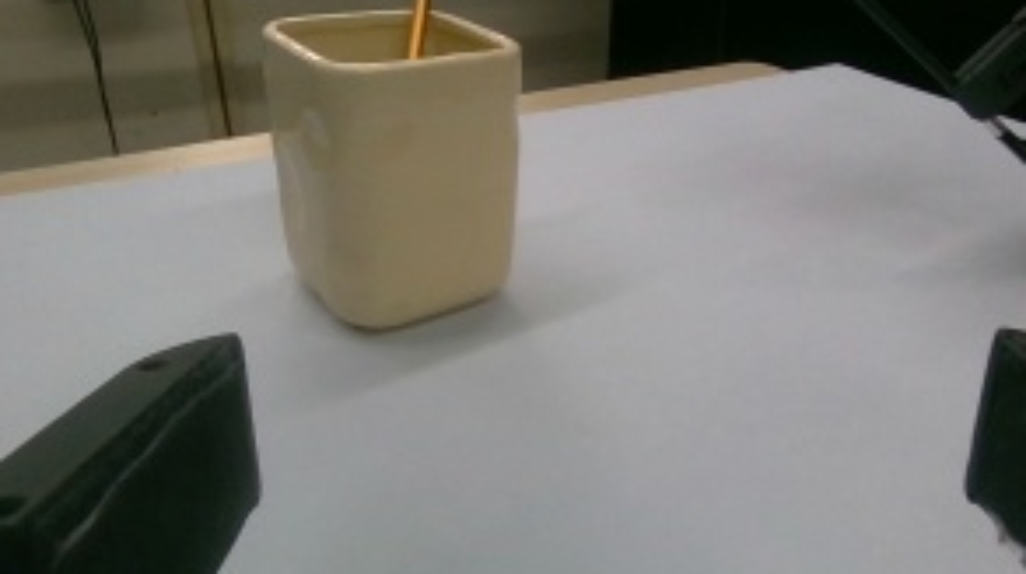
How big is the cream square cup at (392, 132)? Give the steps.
True size: about 13.7 cm
Edges: (392, 12), (392, 327)
Size in pixels = 327 - 12 = 315 px
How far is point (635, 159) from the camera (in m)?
0.494
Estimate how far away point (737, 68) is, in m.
0.774
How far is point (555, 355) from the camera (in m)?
0.308
